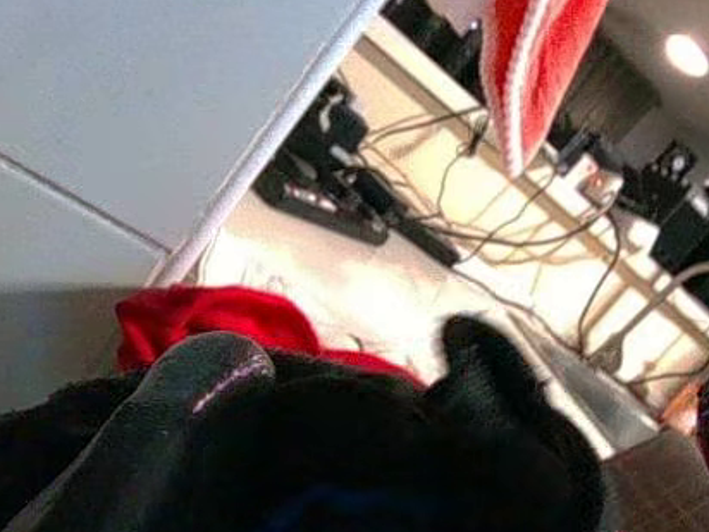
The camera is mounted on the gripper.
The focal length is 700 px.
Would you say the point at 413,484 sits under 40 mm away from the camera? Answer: no
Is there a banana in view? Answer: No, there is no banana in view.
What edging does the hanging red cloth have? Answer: A pale stitched-looking trim
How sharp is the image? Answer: Somewhat blurry and grainy
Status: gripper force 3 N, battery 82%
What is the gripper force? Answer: 3 N
